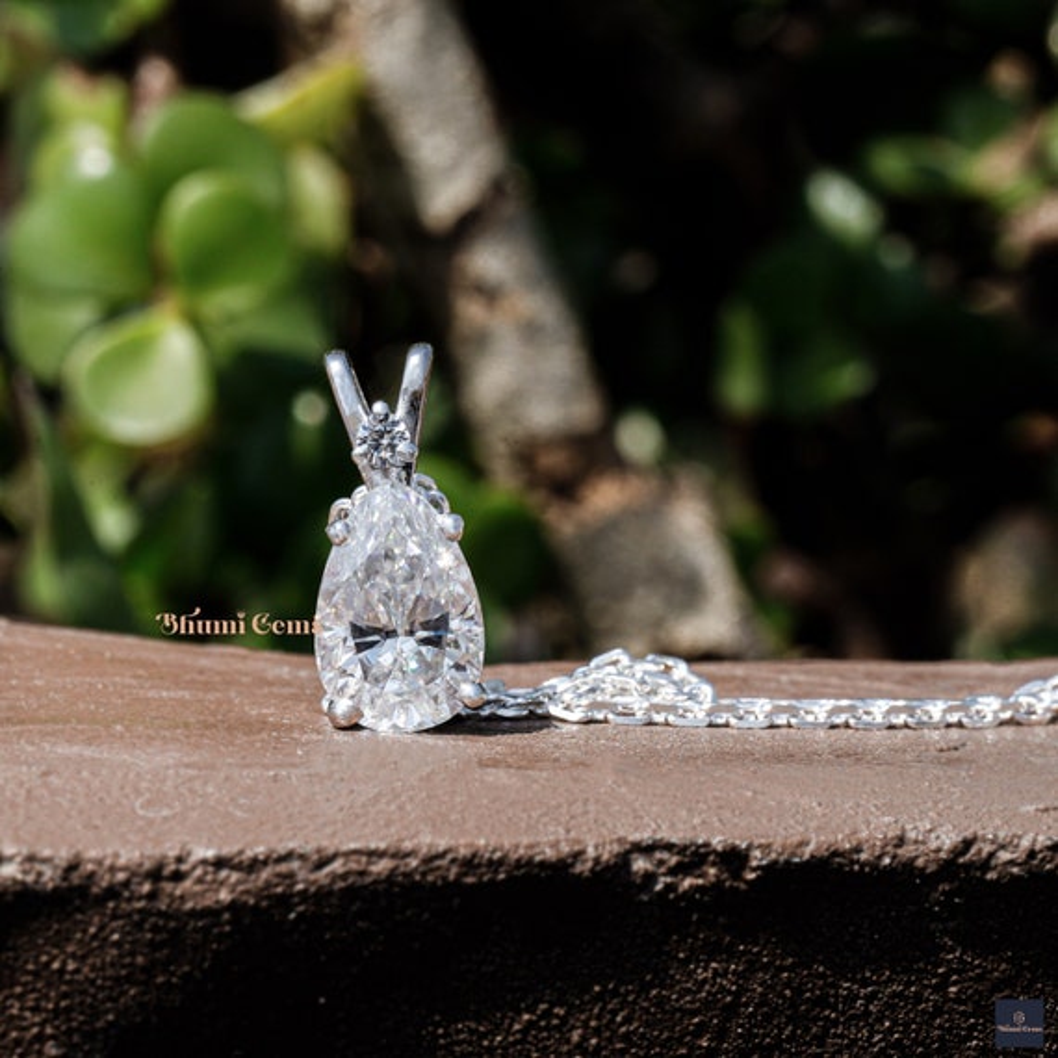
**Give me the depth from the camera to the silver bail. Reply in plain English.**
The depth is 5.0 in.

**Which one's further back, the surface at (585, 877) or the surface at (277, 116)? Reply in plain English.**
The surface at (277, 116), it's more distant.

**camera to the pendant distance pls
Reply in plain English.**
The depth is 4.9 in.

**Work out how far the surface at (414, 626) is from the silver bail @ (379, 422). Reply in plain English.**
Just about 0.4 in.

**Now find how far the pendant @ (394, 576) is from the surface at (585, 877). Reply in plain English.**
Roughly 0.8 in.

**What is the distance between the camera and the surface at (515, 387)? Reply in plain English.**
7.2 in, roughly.

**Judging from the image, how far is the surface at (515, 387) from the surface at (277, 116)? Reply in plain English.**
The distance is about 1.0 in.

